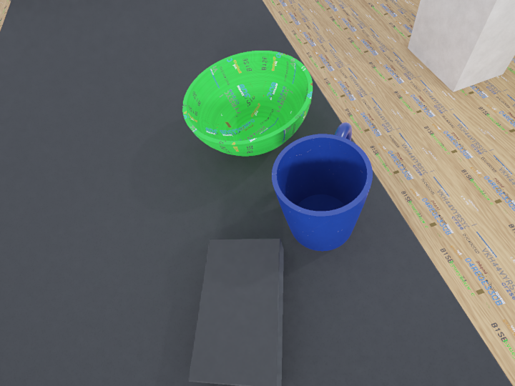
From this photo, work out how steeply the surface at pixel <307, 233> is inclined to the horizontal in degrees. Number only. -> 86
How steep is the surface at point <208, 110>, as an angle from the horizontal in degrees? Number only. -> 58
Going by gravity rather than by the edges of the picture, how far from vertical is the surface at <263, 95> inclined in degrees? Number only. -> 40
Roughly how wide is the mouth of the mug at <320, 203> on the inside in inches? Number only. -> 2.6
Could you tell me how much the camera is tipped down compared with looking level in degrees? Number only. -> 58
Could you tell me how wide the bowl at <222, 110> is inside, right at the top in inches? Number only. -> 5.1
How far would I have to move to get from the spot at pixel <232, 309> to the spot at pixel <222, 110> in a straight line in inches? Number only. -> 9.1
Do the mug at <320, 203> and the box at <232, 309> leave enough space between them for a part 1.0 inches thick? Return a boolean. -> False
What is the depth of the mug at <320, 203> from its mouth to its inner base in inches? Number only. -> 3.2
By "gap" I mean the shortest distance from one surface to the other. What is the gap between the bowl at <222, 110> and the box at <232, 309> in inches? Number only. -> 3.3
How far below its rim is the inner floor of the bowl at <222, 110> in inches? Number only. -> 2.5
